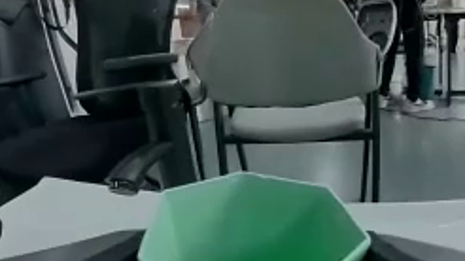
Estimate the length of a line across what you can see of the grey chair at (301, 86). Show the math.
Real span ≈ 44.2 cm
Edges: (202, 84), (379, 89)
Span in the image = √((379 - 202)² + (89 - 84)²) = 177 px
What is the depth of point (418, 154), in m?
1.461
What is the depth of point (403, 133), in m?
1.739
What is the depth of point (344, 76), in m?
0.611
